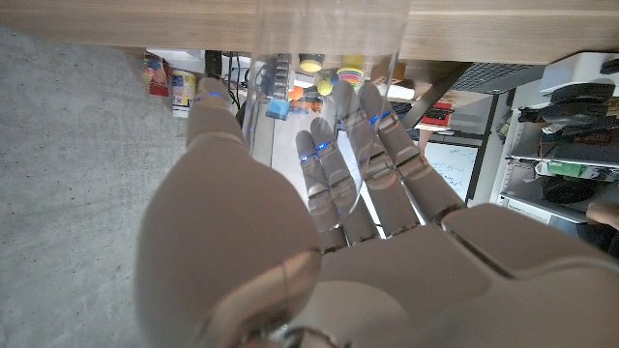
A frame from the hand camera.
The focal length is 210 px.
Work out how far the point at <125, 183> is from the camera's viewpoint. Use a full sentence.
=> The z-distance from the camera to the point at <125, 183> is 95.9 cm.
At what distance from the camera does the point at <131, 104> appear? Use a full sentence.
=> The point at <131, 104> is at a depth of 94.0 cm.
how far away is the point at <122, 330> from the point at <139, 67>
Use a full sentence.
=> Measured in 3D, the distance from the point at <139, 67> to the point at <122, 330> is 115.1 cm.
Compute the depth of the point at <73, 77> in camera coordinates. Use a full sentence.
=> Looking through the camera, the point at <73, 77> is about 74.5 cm away.
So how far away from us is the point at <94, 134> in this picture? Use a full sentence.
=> Seen from the camera, the point at <94, 134> lies at a depth of 82.3 cm.
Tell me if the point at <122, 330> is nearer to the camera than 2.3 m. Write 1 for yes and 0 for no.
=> 1
